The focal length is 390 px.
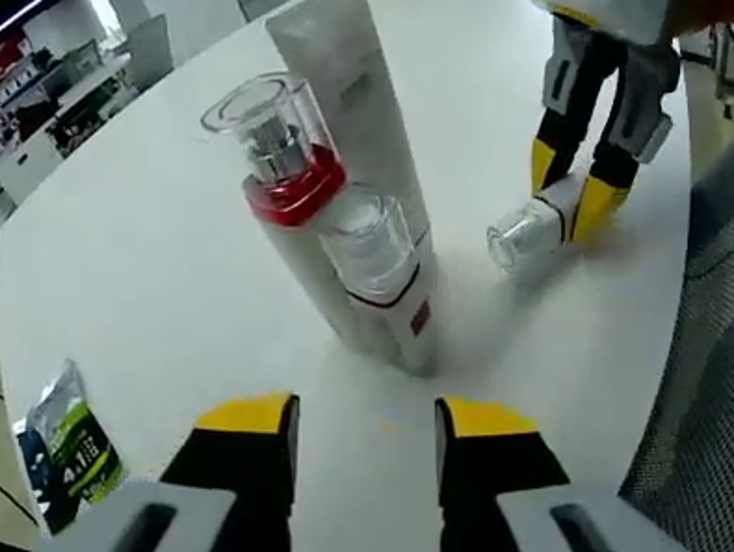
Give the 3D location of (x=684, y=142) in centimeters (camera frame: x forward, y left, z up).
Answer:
(26.1, -30.1, 11.1)

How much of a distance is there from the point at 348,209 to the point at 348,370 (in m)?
0.13

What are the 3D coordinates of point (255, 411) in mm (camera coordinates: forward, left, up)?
(97, 29, -37)

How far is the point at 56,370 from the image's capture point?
0.31 m

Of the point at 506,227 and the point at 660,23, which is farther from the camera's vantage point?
the point at 506,227

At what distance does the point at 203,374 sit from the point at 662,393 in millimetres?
302

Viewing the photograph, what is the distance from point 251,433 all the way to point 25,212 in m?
0.97

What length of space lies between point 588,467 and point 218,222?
37.2cm

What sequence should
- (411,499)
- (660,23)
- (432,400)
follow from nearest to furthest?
(660,23) → (411,499) → (432,400)

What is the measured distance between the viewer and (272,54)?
0.70 metres

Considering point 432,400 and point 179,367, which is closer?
point 432,400

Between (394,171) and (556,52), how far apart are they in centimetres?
13.4

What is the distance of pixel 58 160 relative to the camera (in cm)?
165.6

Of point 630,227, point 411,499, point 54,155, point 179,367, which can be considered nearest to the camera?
point 411,499

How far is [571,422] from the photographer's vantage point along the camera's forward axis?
7.16 inches

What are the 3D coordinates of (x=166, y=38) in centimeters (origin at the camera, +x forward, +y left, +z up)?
(153.9, 103.4, 118.7)

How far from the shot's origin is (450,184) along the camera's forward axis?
31.4 centimetres

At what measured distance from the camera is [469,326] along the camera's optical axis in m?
0.24

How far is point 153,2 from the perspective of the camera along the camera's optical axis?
1933mm

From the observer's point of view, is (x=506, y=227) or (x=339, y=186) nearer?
(x=339, y=186)

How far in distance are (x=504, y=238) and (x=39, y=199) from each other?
953 millimetres

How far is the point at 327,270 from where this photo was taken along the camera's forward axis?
178mm

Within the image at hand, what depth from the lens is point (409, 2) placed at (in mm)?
699
